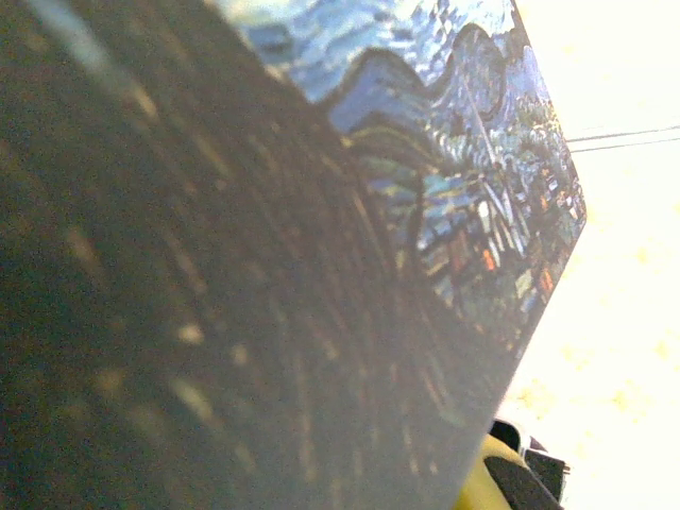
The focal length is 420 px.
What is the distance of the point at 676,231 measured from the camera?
2.062 feet

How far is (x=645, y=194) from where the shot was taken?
653mm

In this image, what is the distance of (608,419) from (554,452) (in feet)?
0.293

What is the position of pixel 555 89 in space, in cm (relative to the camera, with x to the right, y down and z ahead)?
(32.0, -24.1, 60.1)

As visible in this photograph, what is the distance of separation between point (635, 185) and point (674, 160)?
0.218 feet

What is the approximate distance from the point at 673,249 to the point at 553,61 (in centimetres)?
34.0

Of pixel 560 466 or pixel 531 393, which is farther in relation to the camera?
pixel 531 393

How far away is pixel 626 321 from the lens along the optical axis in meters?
0.616

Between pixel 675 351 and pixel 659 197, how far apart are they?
0.236 meters

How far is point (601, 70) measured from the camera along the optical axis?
56.1 cm

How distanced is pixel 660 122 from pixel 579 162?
12.0cm

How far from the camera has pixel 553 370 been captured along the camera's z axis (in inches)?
24.69

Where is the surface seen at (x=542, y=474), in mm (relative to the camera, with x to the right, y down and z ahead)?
(92, 96, 182)

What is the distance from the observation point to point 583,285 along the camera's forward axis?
64.7 cm

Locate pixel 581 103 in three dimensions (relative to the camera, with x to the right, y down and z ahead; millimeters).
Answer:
(373, -230, 626)

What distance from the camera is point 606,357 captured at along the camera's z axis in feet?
2.005

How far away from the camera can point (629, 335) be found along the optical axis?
0.610 meters

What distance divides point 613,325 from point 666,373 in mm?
88

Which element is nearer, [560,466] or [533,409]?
[560,466]

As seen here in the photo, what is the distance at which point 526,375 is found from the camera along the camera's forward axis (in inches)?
25.01
